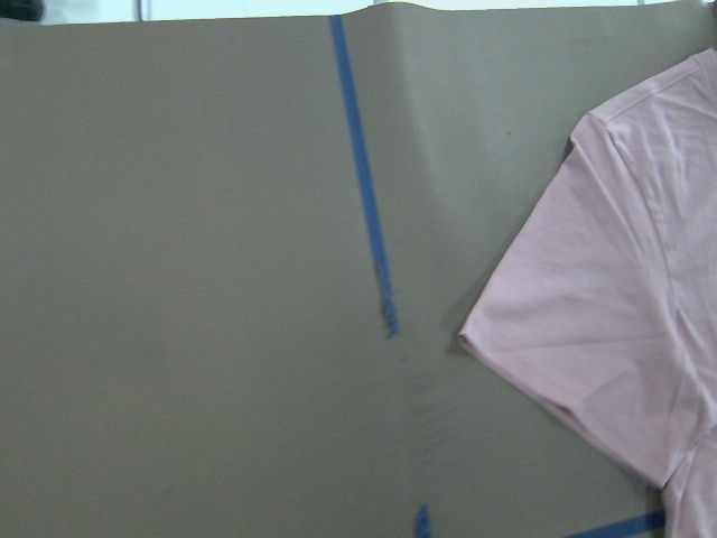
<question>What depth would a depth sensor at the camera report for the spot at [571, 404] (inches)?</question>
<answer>13.8 inches</answer>
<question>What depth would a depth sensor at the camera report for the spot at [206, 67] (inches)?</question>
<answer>14.8 inches</answer>
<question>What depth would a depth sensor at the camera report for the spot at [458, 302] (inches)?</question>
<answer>14.2 inches</answer>
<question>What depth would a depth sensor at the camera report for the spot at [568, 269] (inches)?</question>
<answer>15.0 inches</answer>
